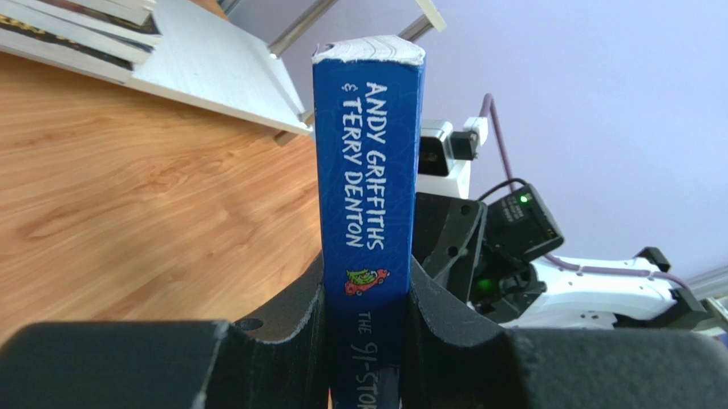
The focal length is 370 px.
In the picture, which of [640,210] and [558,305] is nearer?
[558,305]

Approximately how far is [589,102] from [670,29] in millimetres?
159

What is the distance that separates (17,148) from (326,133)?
1.297ft

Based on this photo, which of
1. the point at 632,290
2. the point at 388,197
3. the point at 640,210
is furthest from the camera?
the point at 640,210

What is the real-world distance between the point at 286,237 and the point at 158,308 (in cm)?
23.0

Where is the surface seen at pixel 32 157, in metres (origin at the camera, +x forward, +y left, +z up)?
(0.340, 0.303, 0.043)

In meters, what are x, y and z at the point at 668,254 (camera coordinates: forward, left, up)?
(0.732, -0.618, -0.102)

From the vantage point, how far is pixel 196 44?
0.518 metres

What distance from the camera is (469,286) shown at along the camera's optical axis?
0.867 feet

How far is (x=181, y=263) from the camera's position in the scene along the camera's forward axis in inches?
16.02

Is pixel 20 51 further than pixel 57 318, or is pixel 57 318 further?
pixel 20 51

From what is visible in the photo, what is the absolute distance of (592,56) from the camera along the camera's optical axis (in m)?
0.658

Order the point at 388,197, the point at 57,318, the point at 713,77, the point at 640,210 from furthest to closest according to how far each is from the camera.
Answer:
1. the point at 640,210
2. the point at 713,77
3. the point at 57,318
4. the point at 388,197

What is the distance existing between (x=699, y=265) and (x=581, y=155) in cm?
33.1

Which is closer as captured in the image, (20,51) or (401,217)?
(401,217)

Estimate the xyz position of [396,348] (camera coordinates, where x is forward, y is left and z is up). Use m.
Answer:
(0.105, -0.009, -0.041)

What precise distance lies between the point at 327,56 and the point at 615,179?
32.03 inches

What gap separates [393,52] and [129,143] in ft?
1.471

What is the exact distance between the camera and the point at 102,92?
1.427 feet

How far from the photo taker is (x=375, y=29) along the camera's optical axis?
75.2 cm

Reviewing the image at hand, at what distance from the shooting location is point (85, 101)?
0.411m

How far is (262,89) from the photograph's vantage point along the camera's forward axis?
60.3cm

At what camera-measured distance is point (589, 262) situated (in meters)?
0.432
